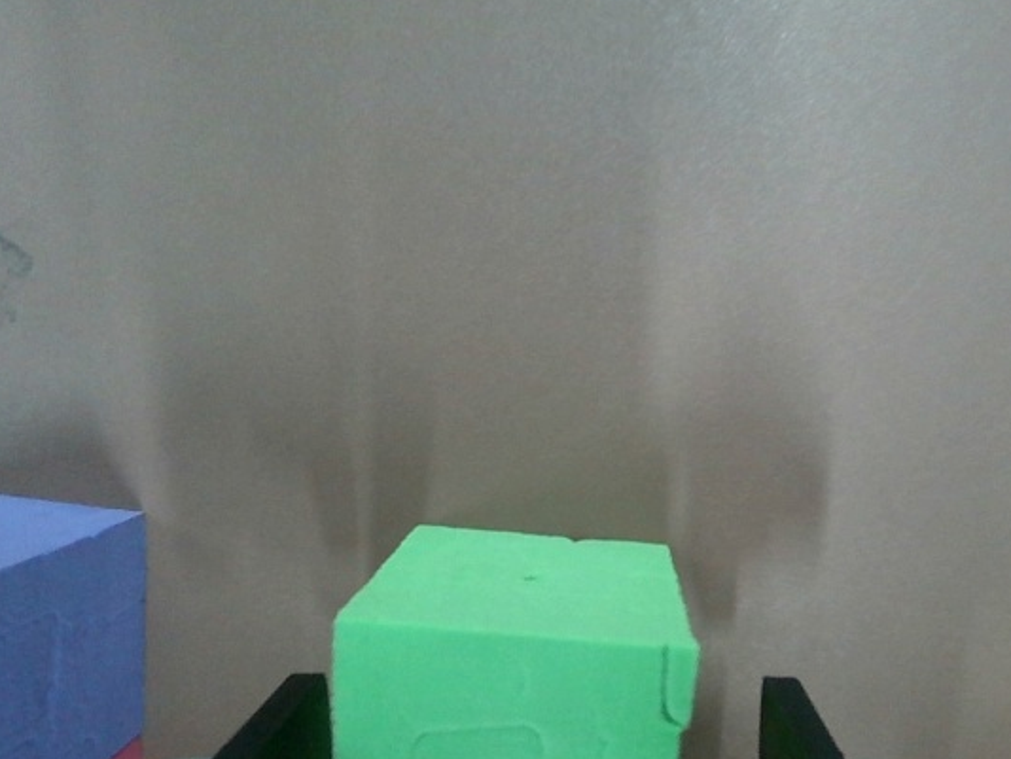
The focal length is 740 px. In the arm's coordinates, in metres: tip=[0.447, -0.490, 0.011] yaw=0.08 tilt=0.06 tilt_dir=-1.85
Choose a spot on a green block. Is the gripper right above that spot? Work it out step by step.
Green block: at (508, 718)
Spot straight below the gripper: (544, 718)
Gap right in the image ≈ -0.002 m
Gap up in the image ≈ 0.022 m
Image right, in the arm's axes = (cos(yaw), sin(yaw)) = (cos(0.08), sin(0.08)) = (0.997, 0.080)
Image up, in the arm's axes = (-sin(yaw), cos(yaw)) = (-0.080, 0.997)
Move = gap right · image right + gap up · image up = -0.002 · (0.997, 0.080) + 0.022 · (-0.080, 0.997) = (-0.004, 0.022) m
New position = tip + move = (0.447, -0.490) + (-0.004, 0.022) = (0.443, -0.468) m
Length of the move = √((-0.004)² + 0.022²) = 0.022 m
Lined up (within 0.02 m)? 0.022 ≥ 0.02, so no
